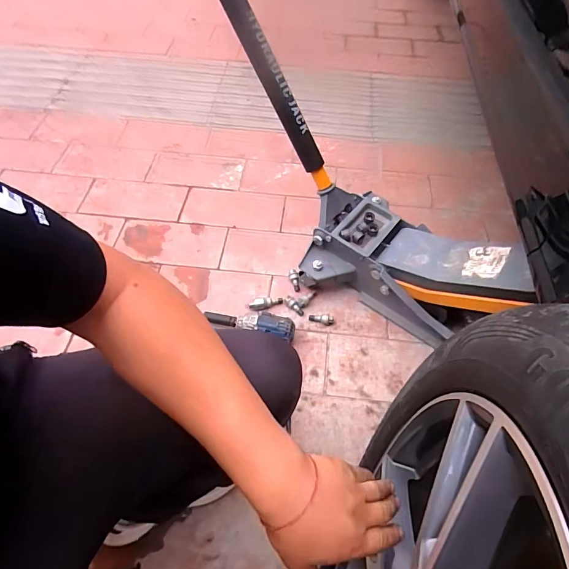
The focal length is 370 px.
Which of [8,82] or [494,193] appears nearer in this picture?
[494,193]

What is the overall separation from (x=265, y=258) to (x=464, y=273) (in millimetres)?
503

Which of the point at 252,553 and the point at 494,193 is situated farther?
the point at 494,193

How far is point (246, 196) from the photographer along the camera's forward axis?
1153mm

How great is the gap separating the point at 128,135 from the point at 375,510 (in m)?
1.329

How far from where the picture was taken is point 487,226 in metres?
1.100

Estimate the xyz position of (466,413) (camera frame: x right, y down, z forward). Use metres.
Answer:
(0.176, 0.125, 0.357)

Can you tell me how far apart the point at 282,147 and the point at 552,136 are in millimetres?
924

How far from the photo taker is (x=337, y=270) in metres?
0.878

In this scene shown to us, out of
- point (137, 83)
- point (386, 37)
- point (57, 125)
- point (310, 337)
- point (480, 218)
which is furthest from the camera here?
point (386, 37)

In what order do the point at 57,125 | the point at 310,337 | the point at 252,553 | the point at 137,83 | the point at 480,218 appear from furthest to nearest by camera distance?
the point at 137,83, the point at 57,125, the point at 480,218, the point at 310,337, the point at 252,553

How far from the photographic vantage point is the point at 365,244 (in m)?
0.880

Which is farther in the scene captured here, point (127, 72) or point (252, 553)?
point (127, 72)

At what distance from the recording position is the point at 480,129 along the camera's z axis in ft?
4.429

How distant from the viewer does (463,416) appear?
360 millimetres

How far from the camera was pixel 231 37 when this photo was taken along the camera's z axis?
65.13 inches

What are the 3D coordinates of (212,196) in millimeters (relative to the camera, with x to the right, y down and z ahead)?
(-221, -271, 1153)

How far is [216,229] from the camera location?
1071mm

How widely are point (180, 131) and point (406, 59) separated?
99.4 cm

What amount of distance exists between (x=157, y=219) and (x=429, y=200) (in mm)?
817

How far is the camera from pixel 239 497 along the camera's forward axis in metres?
0.715

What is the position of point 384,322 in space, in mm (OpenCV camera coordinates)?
(247, 94, 912)

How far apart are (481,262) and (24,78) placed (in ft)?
5.790
